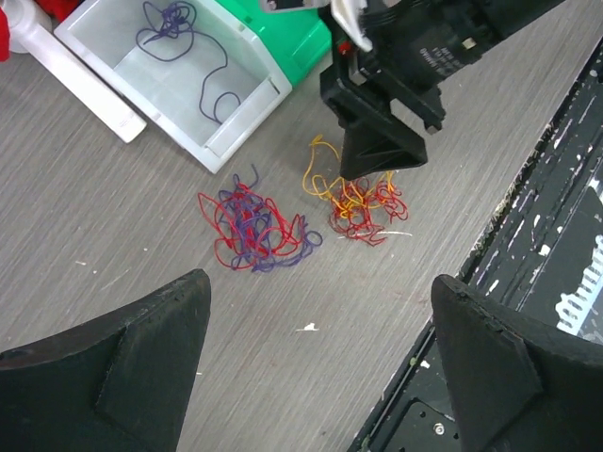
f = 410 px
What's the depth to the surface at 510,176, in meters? Around 0.433 meters.
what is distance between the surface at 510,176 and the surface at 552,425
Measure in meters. Around 0.421 meters.
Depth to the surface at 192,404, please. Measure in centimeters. Around 41.4 centimeters.
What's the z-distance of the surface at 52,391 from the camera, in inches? Around 2.6 inches.
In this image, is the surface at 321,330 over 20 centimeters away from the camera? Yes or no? Yes.
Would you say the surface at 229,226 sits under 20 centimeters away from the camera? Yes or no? No.
